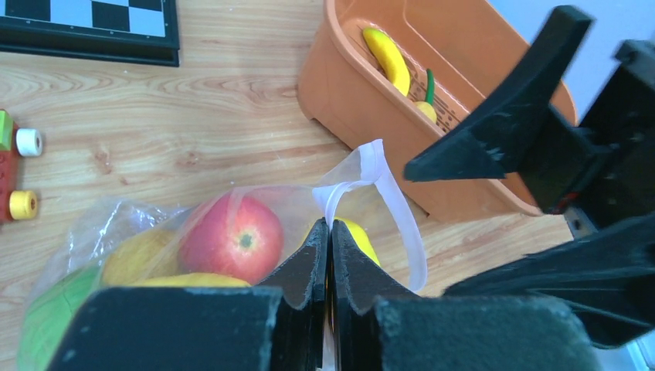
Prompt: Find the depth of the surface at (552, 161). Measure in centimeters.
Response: 18.6 cm

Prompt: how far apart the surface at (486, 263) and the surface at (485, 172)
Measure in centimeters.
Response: 40.3 cm

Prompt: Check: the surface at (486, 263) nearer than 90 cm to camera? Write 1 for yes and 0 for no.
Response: 1

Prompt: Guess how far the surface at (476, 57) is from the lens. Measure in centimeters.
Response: 54.7 cm

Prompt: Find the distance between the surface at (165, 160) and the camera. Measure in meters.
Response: 0.388 m

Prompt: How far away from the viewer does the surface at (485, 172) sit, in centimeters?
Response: 21.5 cm

